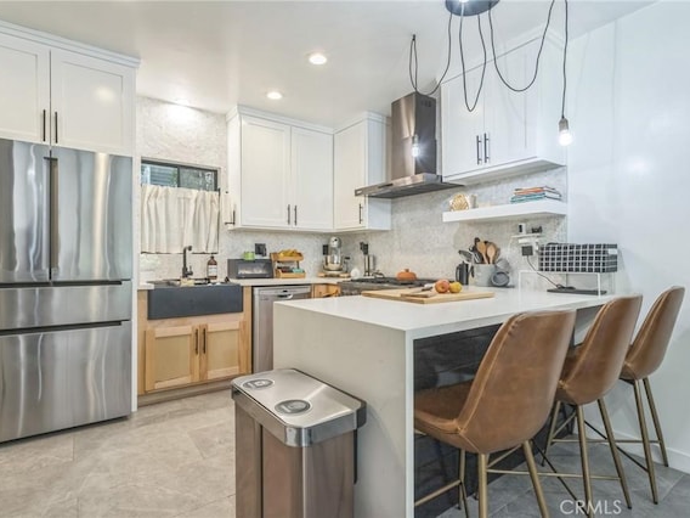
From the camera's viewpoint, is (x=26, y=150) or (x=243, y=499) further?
(x=26, y=150)

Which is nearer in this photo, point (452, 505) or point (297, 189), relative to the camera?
point (452, 505)

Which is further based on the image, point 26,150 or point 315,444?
point 26,150

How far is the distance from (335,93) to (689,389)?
3187mm

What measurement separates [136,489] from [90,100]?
2.45m

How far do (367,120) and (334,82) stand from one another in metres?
0.77

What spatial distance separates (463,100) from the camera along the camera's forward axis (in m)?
2.91

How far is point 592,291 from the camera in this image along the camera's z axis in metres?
2.36

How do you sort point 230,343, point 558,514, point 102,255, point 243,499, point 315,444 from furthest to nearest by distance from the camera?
point 230,343 > point 102,255 > point 558,514 > point 243,499 > point 315,444

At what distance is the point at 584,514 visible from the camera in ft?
5.63

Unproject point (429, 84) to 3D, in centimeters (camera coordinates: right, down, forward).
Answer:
(71, -146, 323)

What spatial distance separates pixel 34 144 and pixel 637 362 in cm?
358

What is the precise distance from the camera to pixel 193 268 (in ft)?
12.3

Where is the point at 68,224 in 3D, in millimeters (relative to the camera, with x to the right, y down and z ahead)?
(-1784, -225, 2479)

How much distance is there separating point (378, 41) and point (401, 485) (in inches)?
101

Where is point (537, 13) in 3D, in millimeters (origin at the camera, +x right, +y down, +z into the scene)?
(1137, -1446, 2284)

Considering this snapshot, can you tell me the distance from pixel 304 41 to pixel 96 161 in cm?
161

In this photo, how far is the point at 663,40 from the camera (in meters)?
2.16

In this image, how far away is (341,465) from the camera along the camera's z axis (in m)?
1.23

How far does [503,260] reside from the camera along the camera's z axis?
295 centimetres

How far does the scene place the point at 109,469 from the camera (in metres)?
2.06

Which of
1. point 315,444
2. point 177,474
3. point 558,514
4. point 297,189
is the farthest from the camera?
point 297,189

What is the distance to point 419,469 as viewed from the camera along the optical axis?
64.5 inches
